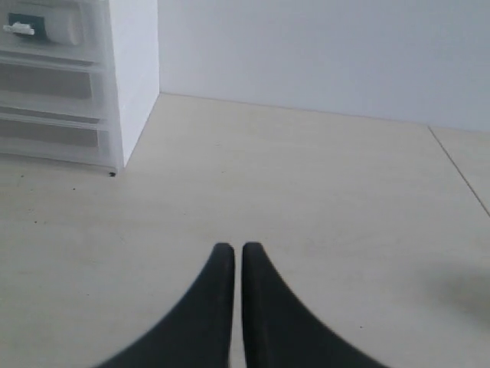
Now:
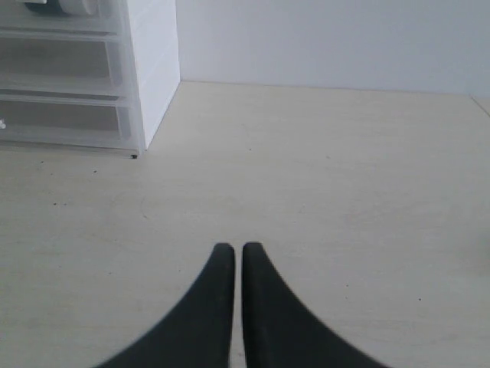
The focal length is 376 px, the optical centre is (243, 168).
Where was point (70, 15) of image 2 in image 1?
[56, 44]
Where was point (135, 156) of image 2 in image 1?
[113, 174]
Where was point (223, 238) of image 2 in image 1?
[193, 262]
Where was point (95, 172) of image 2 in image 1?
[74, 189]
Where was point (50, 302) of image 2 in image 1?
[32, 322]
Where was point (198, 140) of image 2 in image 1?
[174, 159]
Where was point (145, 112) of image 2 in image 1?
[125, 133]
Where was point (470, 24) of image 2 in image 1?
[431, 61]
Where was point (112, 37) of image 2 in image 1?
[96, 69]
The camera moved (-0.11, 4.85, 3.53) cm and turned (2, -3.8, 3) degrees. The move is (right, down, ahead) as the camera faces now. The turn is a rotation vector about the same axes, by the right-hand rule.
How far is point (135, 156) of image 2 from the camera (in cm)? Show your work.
Same point in image 1: (113, 174)
Lens distortion: small
Without the rotation = (113, 174) rotated by (-2, 3.8, -3) degrees = (141, 193)
Parallax in y = 193 - 156 = 37 px
Pixels from centre = 193 - 168 = 25 px
Depth = (focal length * move down - pixels from centre * move ahead) / parallax = (376 * 4.85 - 25 * 3.53) / 37 = (1823.6 - 88.25) / 37 = 1735.35 / 37 = 46.9 cm
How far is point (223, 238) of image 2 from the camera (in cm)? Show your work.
Same point in image 1: (193, 262)
Lens distortion: small
Without the rotation = (193, 262) rotated by (-2, 3.8, -3) degrees = (223, 277)
Parallax in y = 277 - 238 = 39 px
Pixels from centre = 277 - 168 = 109 px
Depth = (focal length * move down - pixels from centre * move ahead) / parallax = (376 * 4.85 - 109 * 3.53) / 39 = (1823.6 - 384.77) / 39 = 1438.83 / 39 = 36.9 cm
